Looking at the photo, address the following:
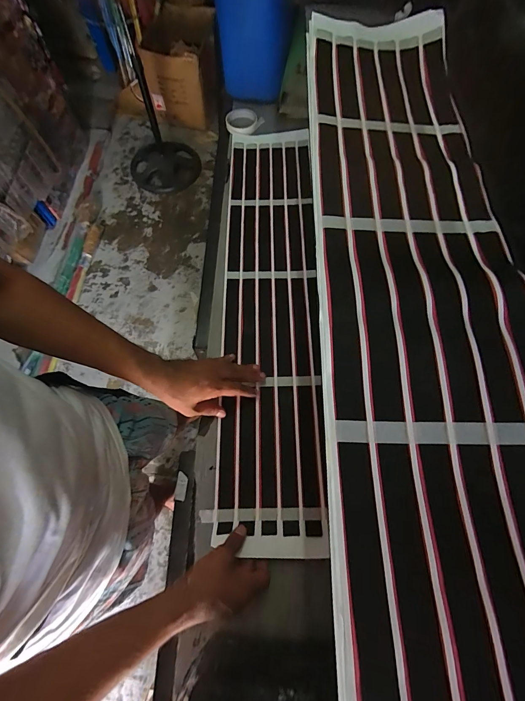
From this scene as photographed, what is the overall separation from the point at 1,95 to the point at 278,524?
1.93 m

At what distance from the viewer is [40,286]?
407mm

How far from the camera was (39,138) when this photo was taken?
4.968 feet

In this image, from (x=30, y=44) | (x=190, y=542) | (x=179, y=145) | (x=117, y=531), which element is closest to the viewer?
(x=117, y=531)

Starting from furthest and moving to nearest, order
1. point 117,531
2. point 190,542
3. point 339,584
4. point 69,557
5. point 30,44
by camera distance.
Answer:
point 30,44
point 190,542
point 117,531
point 69,557
point 339,584

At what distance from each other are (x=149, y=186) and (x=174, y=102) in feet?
1.83

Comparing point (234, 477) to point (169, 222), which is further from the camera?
point (169, 222)

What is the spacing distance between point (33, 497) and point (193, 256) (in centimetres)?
156.7

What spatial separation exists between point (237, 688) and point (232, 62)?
4.684 ft

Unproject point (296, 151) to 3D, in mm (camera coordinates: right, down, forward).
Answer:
(93, -545, 887)

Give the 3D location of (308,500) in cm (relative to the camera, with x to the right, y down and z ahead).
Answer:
(7.6, 24.5, 53.7)

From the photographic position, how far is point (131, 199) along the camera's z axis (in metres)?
1.94

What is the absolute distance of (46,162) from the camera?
1553mm

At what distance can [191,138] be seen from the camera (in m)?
2.25

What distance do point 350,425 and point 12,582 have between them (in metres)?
0.31

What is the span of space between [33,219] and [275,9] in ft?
4.96

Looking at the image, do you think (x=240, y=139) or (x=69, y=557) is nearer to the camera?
(x=69, y=557)

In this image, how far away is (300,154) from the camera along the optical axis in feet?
2.92

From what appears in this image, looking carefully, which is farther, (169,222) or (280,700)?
(169,222)

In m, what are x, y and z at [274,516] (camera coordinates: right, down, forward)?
(0.020, 0.266, 0.525)

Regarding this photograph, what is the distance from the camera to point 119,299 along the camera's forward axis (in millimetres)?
1602

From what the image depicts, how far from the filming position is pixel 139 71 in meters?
1.80

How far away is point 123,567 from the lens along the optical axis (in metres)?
0.50
